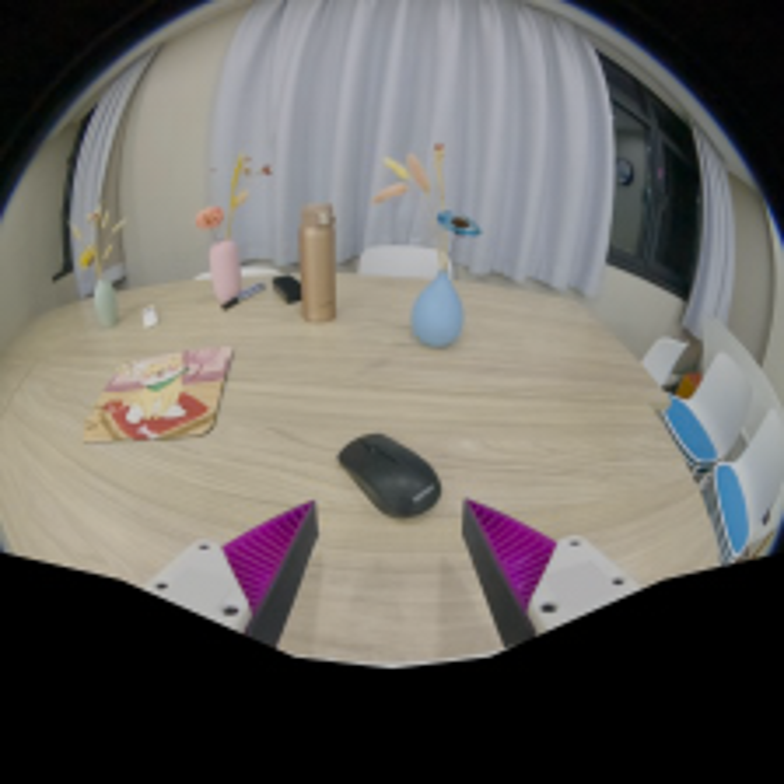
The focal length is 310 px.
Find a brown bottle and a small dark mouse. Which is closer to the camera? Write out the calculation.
Brown bottle: at (316, 229), depth ~ 44.0 cm
Small dark mouse: at (397, 484), depth ~ 26.0 cm
Compare the depths: 26.0 < 44.0
Closer to the camera: small dark mouse
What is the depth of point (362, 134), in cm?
81.7
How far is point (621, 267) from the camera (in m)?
1.127
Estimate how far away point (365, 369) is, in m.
0.441
